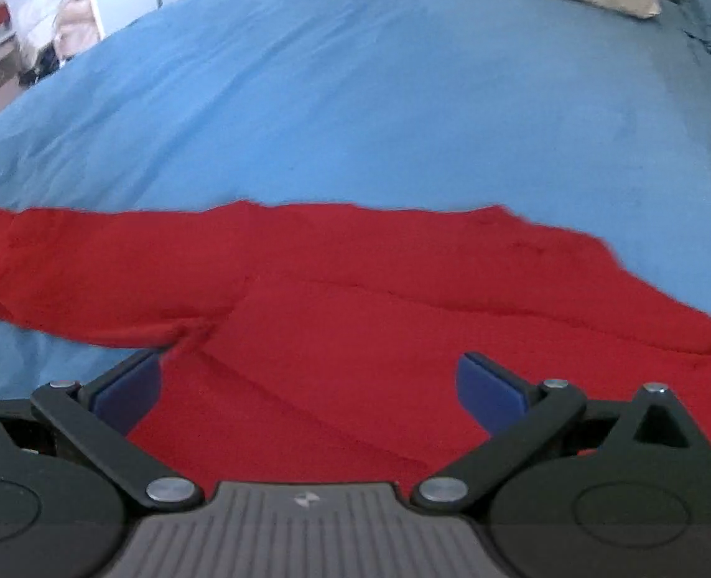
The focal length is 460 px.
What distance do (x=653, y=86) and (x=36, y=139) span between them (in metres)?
0.884

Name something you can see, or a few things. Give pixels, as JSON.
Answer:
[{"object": "red long-sleeved garment", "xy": [423, 311]}, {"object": "blue bed", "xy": [361, 80]}]

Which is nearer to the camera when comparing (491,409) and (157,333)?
(491,409)

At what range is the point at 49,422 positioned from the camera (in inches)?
2.71

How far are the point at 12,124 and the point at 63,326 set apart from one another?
380 mm

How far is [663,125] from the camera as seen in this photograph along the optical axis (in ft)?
1.595

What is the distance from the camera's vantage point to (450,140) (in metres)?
0.465

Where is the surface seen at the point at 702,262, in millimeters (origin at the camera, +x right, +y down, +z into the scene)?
(350, -18, 365)

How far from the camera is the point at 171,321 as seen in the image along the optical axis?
0.322 metres

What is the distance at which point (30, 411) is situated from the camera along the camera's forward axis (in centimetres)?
7.3

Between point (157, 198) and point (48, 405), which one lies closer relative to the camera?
point (48, 405)

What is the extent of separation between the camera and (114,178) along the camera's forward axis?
421 millimetres

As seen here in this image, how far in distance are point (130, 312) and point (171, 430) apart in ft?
0.356

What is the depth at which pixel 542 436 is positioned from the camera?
0.074 metres

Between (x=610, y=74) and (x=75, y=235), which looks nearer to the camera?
(x=75, y=235)

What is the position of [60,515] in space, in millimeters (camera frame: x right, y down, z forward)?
(-38, 31, 46)

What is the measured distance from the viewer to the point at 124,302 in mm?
332
